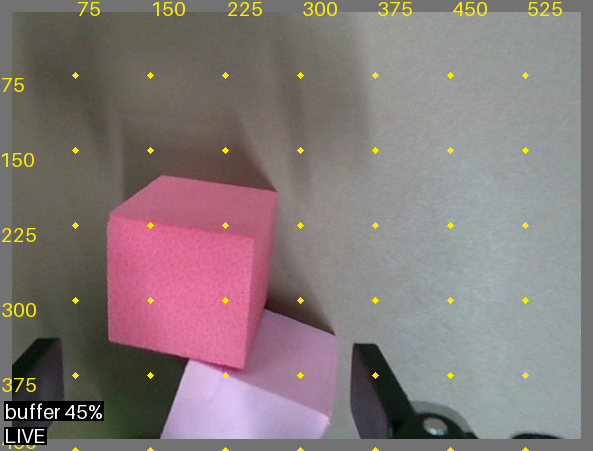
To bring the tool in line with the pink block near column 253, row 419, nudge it right.
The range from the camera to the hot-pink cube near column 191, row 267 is 7.7 in.
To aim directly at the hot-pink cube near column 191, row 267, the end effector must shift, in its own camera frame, up.
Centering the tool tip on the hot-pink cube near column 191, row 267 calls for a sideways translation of 0.3 in to the left.
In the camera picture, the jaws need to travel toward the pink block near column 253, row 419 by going down.
